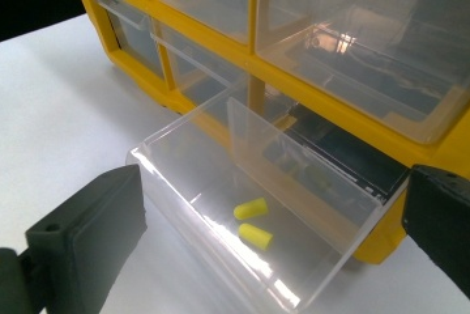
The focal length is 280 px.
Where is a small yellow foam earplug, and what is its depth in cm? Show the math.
Pixel: (252, 234)
Opposite edges: (239, 229), (269, 243)
Size in the image = √((269 − 239)² + (243 − 229)²) = 33 px
Physical size ≈ 2.3 cm
Distance = focal length × physical size / size in the image = 280 × 2.3 / 33 = 19.5 cm
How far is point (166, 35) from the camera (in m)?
0.240
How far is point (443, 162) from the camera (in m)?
0.123
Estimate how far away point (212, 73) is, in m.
0.213
